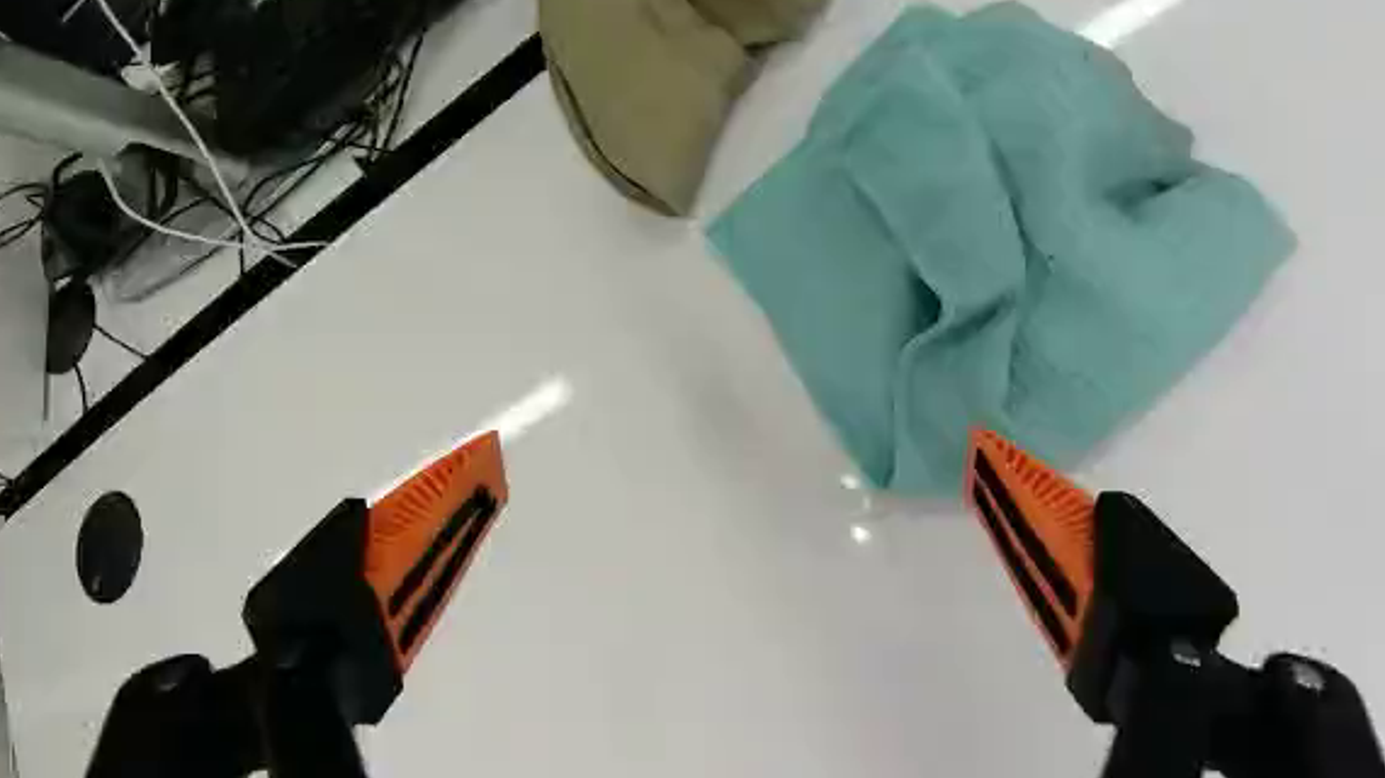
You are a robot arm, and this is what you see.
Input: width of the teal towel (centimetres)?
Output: about 21.4 cm
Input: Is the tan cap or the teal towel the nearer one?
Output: the teal towel
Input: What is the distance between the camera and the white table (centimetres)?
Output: about 31.4 cm
